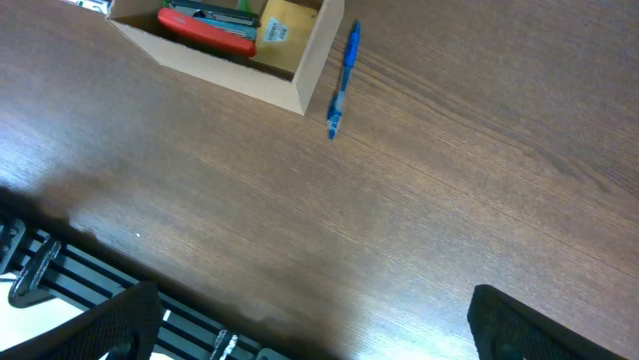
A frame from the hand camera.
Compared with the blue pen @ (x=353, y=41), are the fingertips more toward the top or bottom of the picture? The fingertips are closer to the bottom edge than the blue pen @ (x=353, y=41).
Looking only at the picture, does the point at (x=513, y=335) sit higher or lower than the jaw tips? The point at (x=513, y=335) is lower in the picture.
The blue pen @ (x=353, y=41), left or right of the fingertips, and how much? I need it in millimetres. In the left-right direction, the blue pen @ (x=353, y=41) is displaced from the claw by 42 millimeters right.
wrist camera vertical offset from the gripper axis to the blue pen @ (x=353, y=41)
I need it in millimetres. According to the wrist camera, the blue pen @ (x=353, y=41) sits relative to the claw's center line at 60 millimeters up.
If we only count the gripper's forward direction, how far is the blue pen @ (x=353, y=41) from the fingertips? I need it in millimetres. The gripper's remaining advance to be level with the blue pen @ (x=353, y=41) is 345 millimeters.
